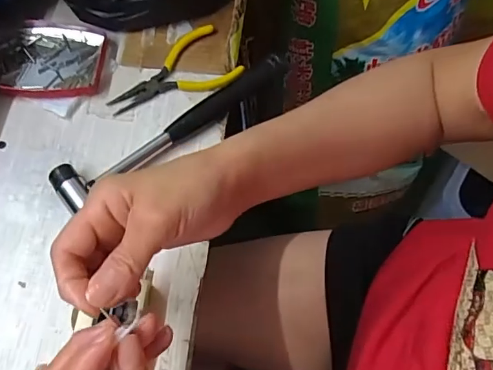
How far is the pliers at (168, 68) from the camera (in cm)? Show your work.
Edges: (107, 105), (213, 26)
Physical span across the line of sight ≈ 12.4 cm
Span in the image = √((213 - 107)² + (105 - 26)²) = 132 px
Focal length ≈ 450 px
Distance from the camera = focal length × physical span / span in the image = 450 × 12.4 / 132 = 42.3 cm
